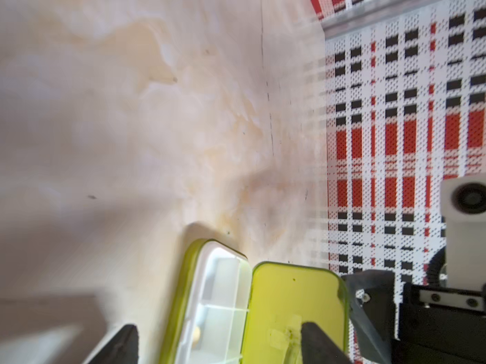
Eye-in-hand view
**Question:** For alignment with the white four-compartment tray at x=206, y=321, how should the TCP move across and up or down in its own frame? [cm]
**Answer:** 0.8 cm to the left, then 4.6 cm down

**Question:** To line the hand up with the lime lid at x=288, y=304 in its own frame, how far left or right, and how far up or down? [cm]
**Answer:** 5.2 cm to the right, then 5.0 cm down

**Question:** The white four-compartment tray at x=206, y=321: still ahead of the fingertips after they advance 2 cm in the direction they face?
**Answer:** Yes

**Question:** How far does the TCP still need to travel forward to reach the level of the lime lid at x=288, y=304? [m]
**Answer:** Around 0.059 m

